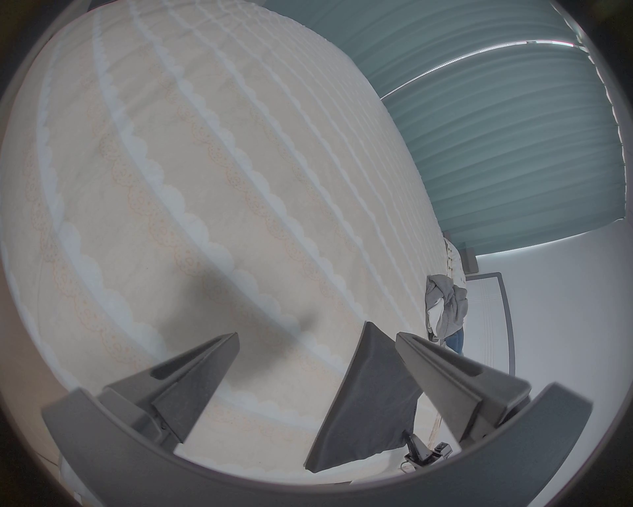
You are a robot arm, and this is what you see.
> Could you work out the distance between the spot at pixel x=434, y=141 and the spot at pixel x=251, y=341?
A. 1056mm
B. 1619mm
B. 1619mm
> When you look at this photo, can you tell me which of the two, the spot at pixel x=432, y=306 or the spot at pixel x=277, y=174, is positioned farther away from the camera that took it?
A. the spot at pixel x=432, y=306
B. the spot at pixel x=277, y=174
A. the spot at pixel x=432, y=306
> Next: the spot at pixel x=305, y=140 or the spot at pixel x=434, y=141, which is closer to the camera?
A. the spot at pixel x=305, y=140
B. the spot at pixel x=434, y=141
A. the spot at pixel x=305, y=140
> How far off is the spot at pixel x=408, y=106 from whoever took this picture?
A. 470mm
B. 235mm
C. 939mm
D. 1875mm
C. 939mm
